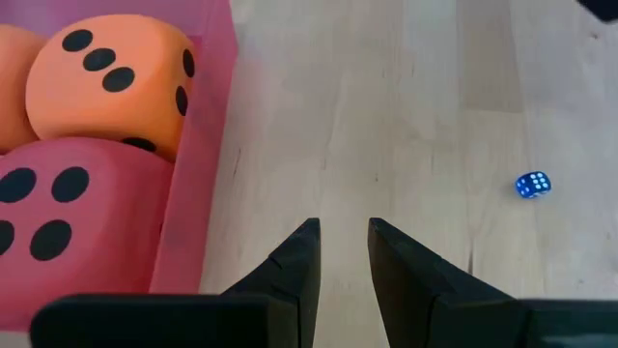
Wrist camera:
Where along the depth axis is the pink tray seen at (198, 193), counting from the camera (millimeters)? 201 millimetres
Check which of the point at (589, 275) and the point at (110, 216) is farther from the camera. the point at (589, 275)
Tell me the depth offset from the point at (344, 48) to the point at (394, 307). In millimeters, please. -213 millimetres
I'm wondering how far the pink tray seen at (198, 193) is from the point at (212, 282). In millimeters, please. 63 millimetres
